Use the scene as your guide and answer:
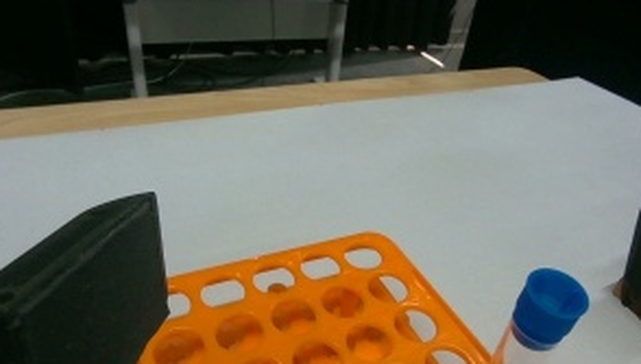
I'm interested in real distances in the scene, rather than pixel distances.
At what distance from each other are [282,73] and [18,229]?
1.959 meters

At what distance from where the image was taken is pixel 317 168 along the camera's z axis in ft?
1.243

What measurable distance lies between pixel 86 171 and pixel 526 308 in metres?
0.319

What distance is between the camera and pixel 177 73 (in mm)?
2060

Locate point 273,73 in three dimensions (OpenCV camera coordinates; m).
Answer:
(-0.208, -0.490, 2.169)

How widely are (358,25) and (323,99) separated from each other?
2.009m

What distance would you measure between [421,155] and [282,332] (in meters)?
0.264

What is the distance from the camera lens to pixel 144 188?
13.21 inches

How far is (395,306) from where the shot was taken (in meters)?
0.202

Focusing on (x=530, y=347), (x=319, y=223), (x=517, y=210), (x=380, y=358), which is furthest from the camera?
(x=517, y=210)

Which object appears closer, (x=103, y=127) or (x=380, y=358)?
(x=380, y=358)

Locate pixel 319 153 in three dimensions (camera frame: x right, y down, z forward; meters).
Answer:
(0.000, -0.023, 0.399)

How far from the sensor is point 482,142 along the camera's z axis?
0.447m

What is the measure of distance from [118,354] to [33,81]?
186.7 cm

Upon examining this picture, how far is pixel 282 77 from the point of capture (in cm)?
213.3

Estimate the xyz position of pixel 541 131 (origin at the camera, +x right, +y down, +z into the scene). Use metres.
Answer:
(0.231, -0.052, 0.482)

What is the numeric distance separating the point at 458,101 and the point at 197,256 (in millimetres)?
358

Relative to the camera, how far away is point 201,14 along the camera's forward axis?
169.2 centimetres

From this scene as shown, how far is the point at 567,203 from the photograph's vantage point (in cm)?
37.0

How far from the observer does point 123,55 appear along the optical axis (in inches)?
82.91

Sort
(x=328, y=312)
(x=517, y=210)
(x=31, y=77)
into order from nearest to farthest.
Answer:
(x=328, y=312)
(x=517, y=210)
(x=31, y=77)

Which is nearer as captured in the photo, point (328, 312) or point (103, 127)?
point (328, 312)

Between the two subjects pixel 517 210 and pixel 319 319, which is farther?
pixel 517 210
